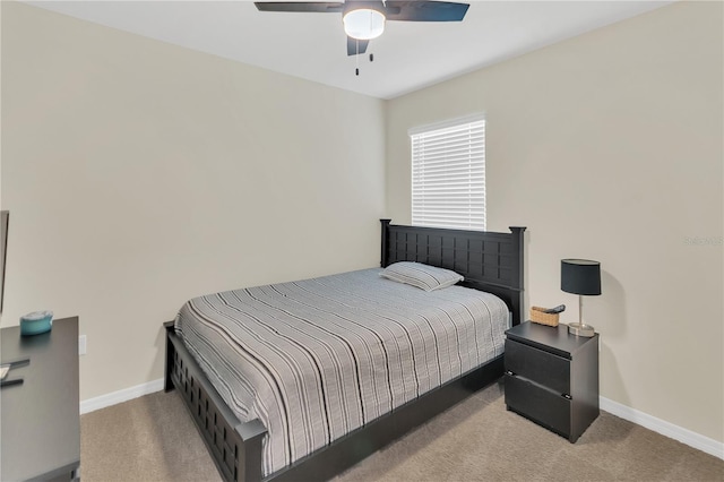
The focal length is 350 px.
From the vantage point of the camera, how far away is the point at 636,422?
2.31 meters

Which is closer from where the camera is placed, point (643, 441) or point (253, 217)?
point (643, 441)

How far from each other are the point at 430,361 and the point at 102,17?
3.14m

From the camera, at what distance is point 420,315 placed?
7.65ft

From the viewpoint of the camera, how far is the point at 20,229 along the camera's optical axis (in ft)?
7.22

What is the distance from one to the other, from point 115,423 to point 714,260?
152 inches

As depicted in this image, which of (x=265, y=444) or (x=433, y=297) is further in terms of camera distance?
(x=433, y=297)

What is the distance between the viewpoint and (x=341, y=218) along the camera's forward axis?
12.4 ft

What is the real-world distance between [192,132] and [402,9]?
6.38ft

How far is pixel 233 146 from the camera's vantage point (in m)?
3.00

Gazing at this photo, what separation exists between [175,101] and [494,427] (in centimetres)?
330

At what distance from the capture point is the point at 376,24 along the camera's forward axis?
1700mm

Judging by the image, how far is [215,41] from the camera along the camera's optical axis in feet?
8.61

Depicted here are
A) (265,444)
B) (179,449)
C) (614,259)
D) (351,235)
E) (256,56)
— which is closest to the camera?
(265,444)

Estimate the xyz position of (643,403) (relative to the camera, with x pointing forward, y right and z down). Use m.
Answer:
(2.30, 1.87, 1.08)

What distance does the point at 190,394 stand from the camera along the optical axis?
7.32 ft

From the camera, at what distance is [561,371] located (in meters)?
2.12

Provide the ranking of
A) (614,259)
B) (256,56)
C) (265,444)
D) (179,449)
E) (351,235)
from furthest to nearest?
(351,235), (256,56), (614,259), (179,449), (265,444)

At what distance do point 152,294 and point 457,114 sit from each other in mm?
3094

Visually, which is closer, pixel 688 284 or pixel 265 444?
pixel 265 444

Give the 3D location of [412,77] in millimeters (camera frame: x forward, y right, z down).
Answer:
(3332, 484, -1571)

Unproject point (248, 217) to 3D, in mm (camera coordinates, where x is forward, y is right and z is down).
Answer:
(3115, -1022, -208)

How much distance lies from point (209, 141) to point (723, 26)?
3.46 meters
